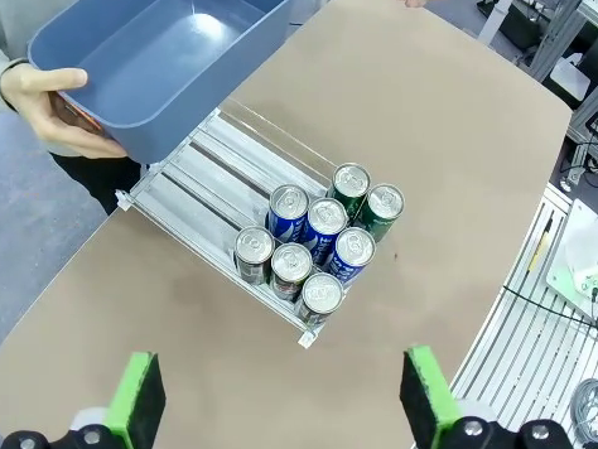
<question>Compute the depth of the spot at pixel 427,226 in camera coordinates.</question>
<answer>74.7 cm.</answer>
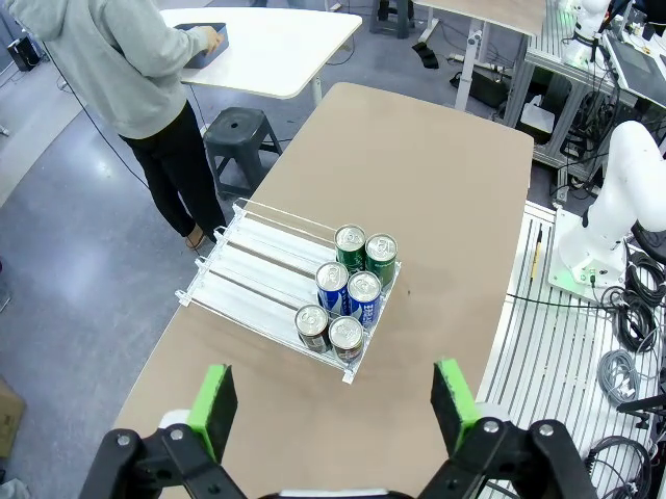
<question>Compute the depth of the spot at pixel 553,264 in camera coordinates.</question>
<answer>84.6 cm.</answer>
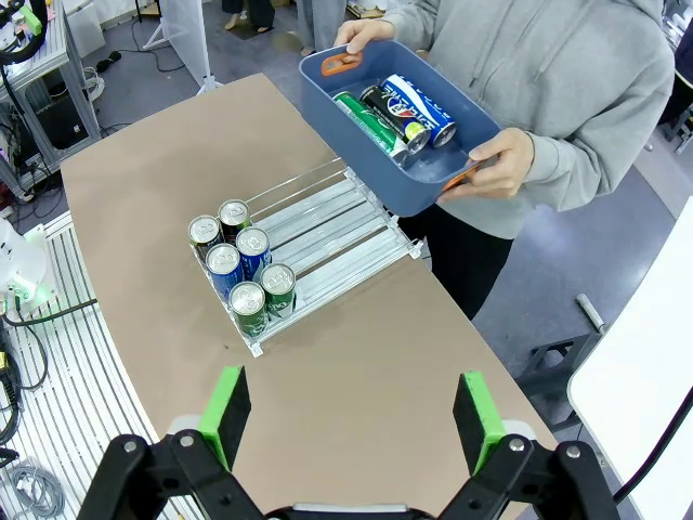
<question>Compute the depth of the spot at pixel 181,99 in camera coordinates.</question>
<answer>201.3 cm.</answer>
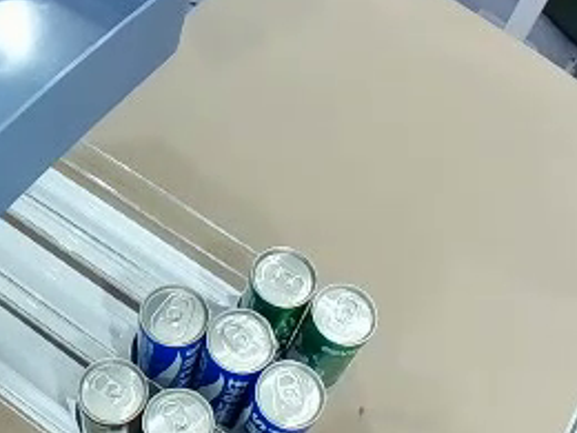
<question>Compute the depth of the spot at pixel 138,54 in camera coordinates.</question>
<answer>53.2 cm.</answer>
